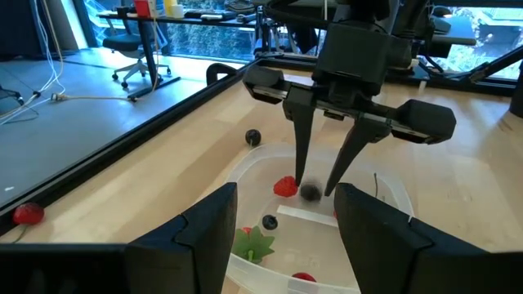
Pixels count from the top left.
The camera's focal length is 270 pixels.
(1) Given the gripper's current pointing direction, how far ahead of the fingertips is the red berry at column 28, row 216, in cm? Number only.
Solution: 12.1
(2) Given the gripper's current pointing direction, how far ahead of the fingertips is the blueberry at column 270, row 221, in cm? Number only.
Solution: 12.6
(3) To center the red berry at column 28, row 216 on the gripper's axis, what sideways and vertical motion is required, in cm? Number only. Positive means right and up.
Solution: (-24.1, -9.4)
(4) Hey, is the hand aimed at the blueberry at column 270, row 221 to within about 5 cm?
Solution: No.
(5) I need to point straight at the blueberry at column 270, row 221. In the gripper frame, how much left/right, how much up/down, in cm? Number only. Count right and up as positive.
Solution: (-0.4, -10.2)
